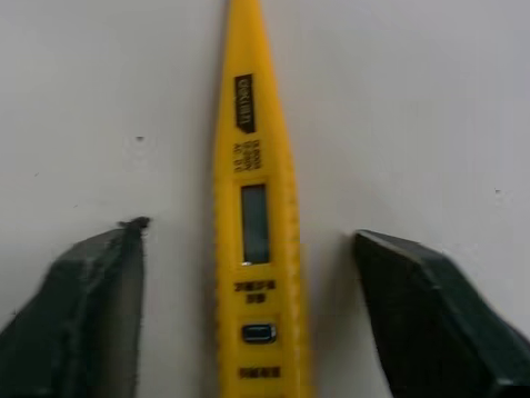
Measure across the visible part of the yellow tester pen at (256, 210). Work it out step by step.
Actual span ≈ 1.7 cm
Edge pixels: (215, 212), (297, 210)
Apparent span = √((297 - 215)² + (212 - 210)²) = 82 px
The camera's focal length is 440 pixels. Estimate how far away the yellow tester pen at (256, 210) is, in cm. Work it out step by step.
Depth = focal length · actual span / apparent span = 440 · 1.7 / 82 = 9.1 cm
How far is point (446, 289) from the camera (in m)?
0.067
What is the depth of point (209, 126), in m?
0.098
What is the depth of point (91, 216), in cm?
9.6
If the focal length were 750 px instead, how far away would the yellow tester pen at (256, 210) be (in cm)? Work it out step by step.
Depth = focal length · actual span / apparent span = 750 · 1.7 / 82 = 15.5 cm
